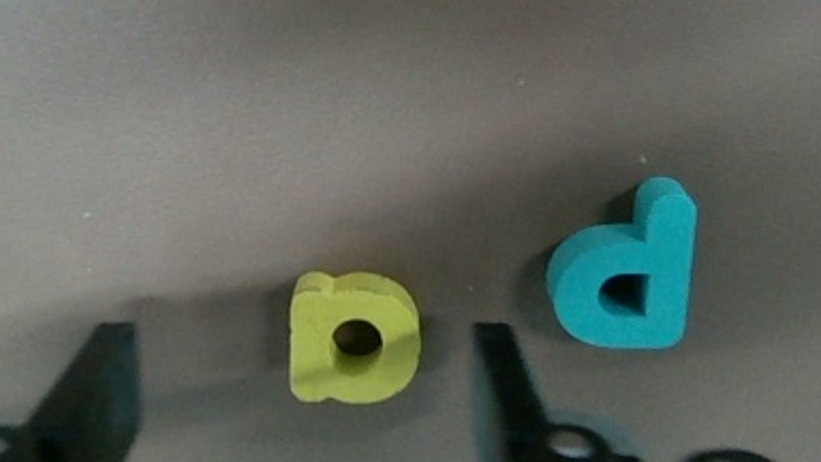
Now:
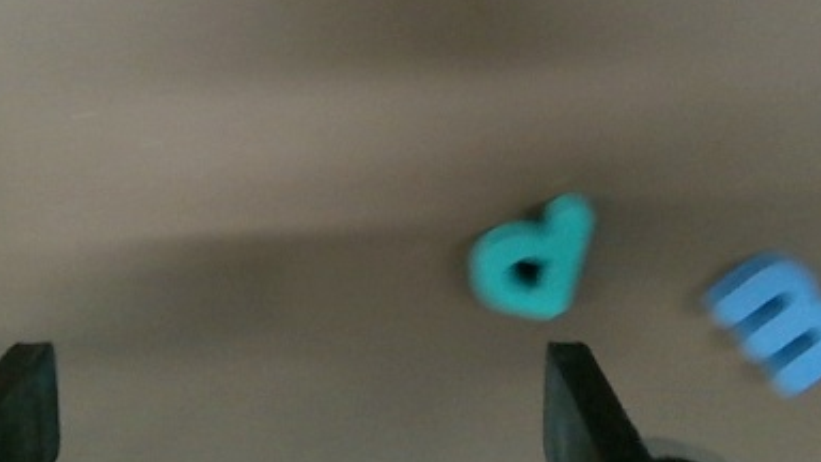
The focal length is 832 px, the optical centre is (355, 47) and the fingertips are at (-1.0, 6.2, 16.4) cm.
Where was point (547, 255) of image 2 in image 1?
[647, 263]
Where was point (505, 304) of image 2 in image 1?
[607, 336]
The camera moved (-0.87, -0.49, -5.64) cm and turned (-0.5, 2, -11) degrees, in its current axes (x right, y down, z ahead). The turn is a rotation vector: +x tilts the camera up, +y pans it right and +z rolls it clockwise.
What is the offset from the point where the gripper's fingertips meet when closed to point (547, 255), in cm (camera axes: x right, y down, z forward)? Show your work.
Same point in image 1: (647, 263)
Lens distortion: small
Corrected for the turn = (647, 263) rotated by (0.5, -2, 11) degrees = (569, 301)
Shift in y = 301 - 255 = 46 px
Pixels from centre = 301 - 47 = 254 px
Depth = (focal length × move down - pixels from centre × move ahead) / shift = (832 × (-0.49) - 254 × (-5.64)) / 46 = (-407.68 - (-1432.56)) / 46 = 1024.88 / 46 = 22.3 cm
Right of the camera = (x - centre x) × depth / focal length = (547 - 355) × 22.3 / 832 = 5.1 cm
Down from the camera = (y - centre y) × depth / focal length = (255 - 47) × 22.3 / 832 = 5.6 cm
From the fingertips = (right, down, depth) - fingertips = (5.1, 5.6, 22.3) - (-1.0, 6.2, 16.4) = (6.1, -0.6, 5.9) cm
Between the fingers? no
